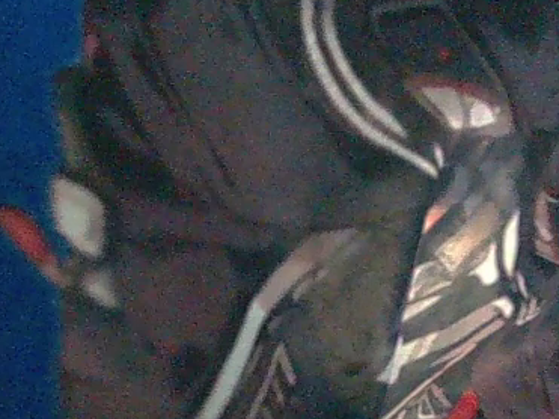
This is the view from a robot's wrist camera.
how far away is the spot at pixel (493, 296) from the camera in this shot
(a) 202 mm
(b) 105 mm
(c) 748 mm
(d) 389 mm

(b)

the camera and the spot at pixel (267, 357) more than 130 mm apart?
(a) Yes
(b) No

(b)

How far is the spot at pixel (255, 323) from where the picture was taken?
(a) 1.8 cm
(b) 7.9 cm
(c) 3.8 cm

(b)

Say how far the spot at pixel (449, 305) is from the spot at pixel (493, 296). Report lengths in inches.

0.4 in

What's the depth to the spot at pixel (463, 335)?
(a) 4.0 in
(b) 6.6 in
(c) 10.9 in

(a)

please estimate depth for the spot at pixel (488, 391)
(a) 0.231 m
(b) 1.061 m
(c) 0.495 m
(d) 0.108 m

(d)

